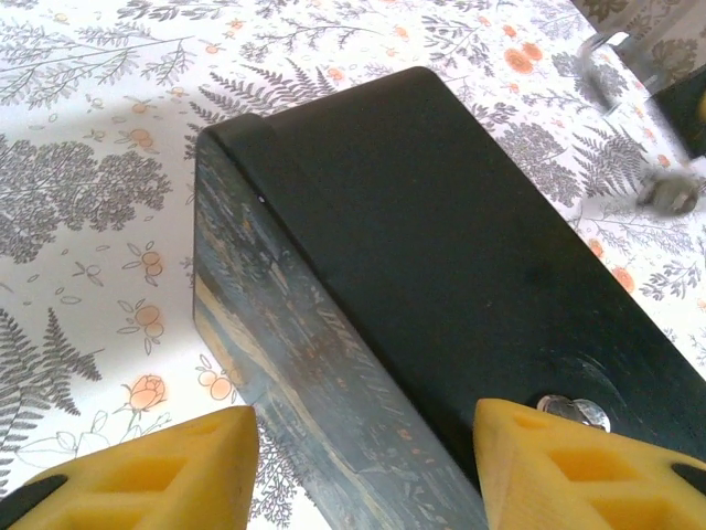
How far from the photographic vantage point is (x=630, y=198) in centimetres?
47.2

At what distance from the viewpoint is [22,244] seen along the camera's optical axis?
24.5 centimetres

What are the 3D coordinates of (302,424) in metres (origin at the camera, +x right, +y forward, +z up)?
(-0.023, 0.181, -0.067)

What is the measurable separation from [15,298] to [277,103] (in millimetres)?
231

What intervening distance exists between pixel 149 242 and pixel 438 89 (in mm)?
207

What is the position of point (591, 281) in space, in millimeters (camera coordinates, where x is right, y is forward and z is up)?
(73, 133, -5)

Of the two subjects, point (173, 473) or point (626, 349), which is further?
point (626, 349)

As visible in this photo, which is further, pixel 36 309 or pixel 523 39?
pixel 523 39

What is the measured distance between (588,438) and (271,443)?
0.683 ft

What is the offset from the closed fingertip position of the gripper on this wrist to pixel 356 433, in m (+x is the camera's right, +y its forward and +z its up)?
(-0.002, 0.042, -0.019)

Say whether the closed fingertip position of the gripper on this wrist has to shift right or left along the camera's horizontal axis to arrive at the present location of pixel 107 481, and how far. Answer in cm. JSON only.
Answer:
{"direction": "left", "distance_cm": 4.0}

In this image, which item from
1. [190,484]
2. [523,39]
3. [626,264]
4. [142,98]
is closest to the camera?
[190,484]

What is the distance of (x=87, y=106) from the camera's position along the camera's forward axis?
0.296 meters

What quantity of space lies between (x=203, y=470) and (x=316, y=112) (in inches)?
3.84

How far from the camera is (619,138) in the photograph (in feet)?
1.700

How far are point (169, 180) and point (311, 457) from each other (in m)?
0.206

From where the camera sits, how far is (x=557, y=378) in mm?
113

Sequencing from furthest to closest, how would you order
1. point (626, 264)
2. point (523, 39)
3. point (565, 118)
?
point (523, 39) → point (565, 118) → point (626, 264)

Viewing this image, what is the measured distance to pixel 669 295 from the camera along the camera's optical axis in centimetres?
42.4

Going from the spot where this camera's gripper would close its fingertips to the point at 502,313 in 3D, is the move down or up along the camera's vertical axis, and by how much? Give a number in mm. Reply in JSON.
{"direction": "up", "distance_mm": 21}

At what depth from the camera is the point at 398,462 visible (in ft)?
0.399

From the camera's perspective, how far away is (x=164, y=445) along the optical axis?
7.3 centimetres

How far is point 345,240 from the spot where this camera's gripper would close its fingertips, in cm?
4.4

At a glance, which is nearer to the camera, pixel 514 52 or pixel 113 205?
pixel 113 205

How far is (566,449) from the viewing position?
7.0 centimetres

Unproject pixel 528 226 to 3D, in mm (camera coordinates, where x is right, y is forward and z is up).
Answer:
(54, 135, 12)

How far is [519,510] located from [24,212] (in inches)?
11.76
